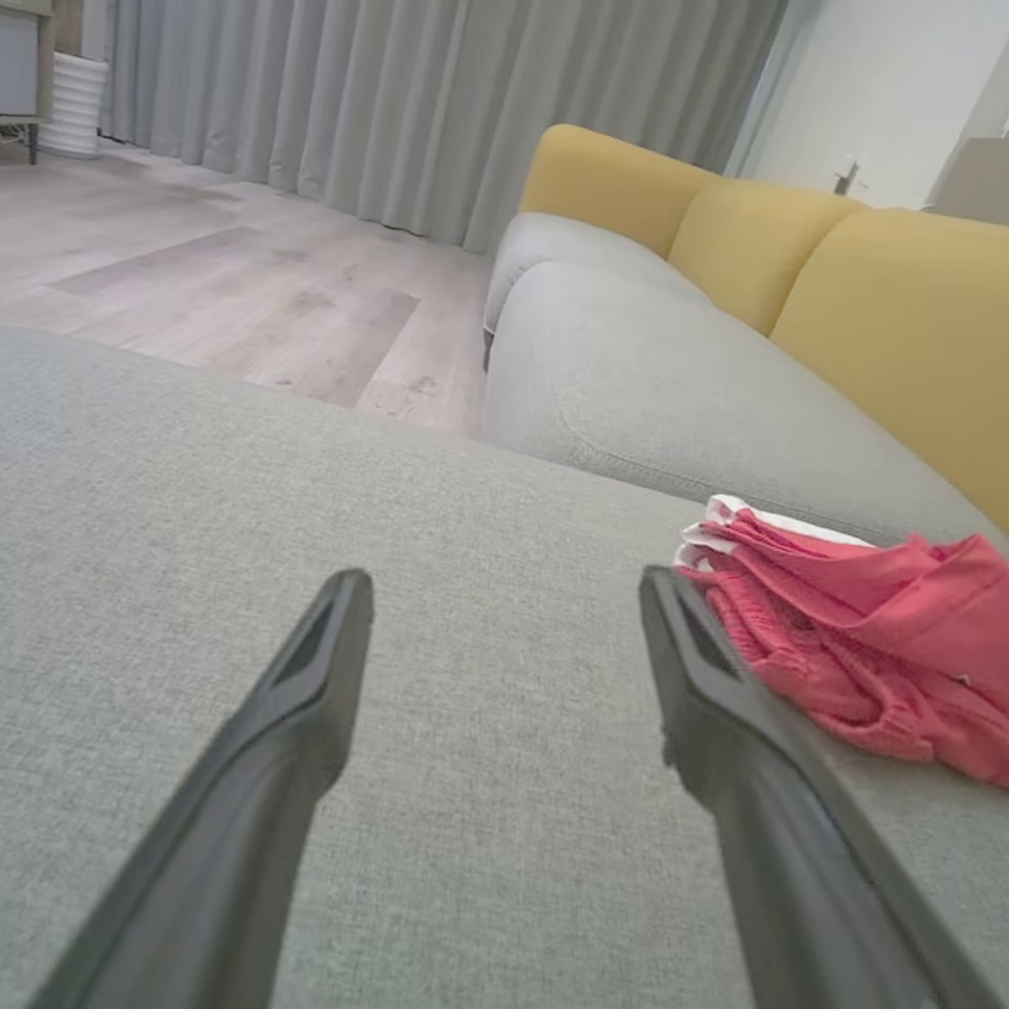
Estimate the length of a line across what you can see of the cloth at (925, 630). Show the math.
Actual size ≈ 8.6 cm
Endpoints: (891, 756), (949, 543)
Size in pixels = √((949 - 891)² + (756 - 543)²) = 221 px
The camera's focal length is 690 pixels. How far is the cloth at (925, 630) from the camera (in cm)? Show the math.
Depth = focal length × actual size / size in pixels = 690 × 8.6 / 221 = 26.9 cm
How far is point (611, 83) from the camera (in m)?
3.267
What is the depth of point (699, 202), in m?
2.505
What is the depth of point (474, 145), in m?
3.388
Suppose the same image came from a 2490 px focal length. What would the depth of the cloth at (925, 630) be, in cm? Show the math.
Depth = focal length × actual size / size in pixels = 2490 × 8.6 / 221 = 96.9 cm
